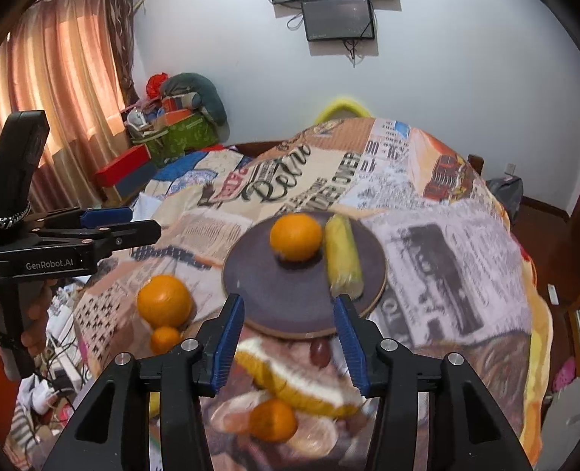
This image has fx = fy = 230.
Which is closer to the camera if you compare the point at (368, 405) and the point at (283, 54)? -> the point at (368, 405)
Determine whether the point at (194, 279) is positioned farther from the camera than the point at (427, 337). Return a boolean. -> true
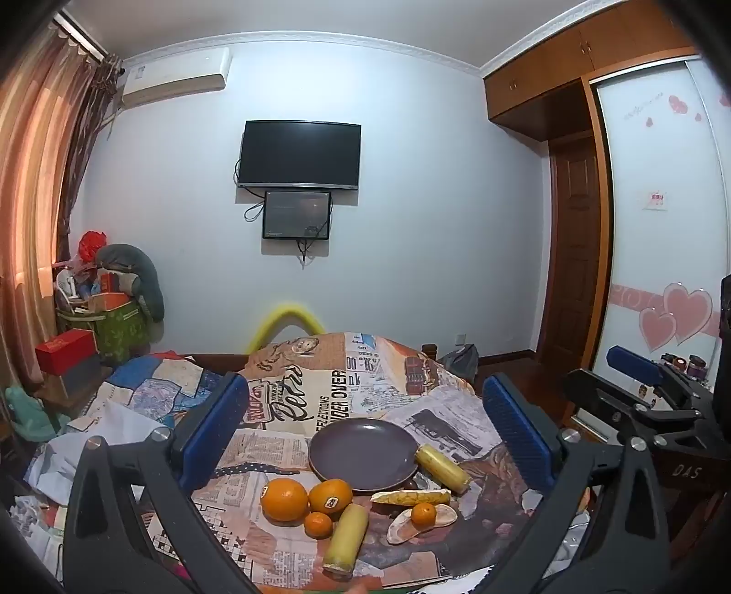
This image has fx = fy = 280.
Which is closer to the camera if you compare the point at (389, 451) and the point at (165, 256)? -> the point at (389, 451)
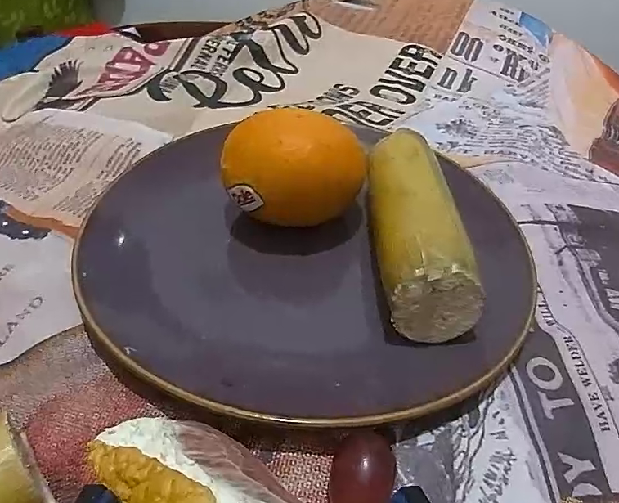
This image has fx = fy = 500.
Which is closer to the camera if you compare the point at (180, 473) and the point at (163, 343)? -> the point at (180, 473)
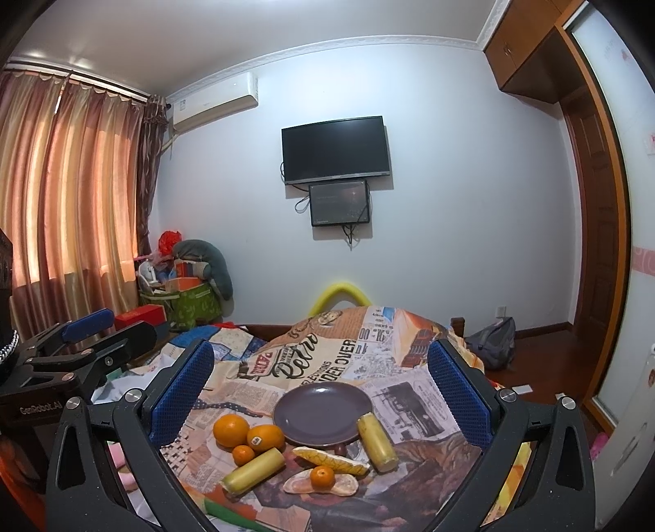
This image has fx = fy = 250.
Which is closer to the camera if you compare the point at (502, 160) and the point at (474, 451)? -> the point at (474, 451)
